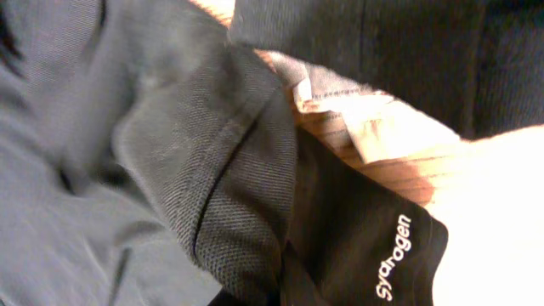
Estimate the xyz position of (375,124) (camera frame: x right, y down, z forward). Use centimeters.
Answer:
(6.3, -1.6, 16.3)

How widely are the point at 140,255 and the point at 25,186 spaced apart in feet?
0.50

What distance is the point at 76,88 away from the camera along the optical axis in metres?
0.24

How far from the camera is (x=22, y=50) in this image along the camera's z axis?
9.82 inches

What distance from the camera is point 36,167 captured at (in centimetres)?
28.3

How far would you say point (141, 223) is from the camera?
0.26m

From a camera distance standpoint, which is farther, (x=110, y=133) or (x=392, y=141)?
(x=110, y=133)

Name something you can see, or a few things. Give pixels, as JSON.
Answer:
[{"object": "white logo", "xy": [395, 254]}]

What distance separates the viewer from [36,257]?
311mm

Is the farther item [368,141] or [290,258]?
[368,141]

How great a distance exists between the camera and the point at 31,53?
248 mm

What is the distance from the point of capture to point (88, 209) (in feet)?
0.90

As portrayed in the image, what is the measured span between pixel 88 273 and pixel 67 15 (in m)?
0.25

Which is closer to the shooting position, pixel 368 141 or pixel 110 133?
pixel 368 141

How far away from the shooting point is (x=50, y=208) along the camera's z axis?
291mm

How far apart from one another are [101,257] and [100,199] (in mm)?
66

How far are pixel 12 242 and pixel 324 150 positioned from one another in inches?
14.66

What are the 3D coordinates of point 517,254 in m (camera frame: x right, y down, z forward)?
(0.162, 0.067, 0.179)
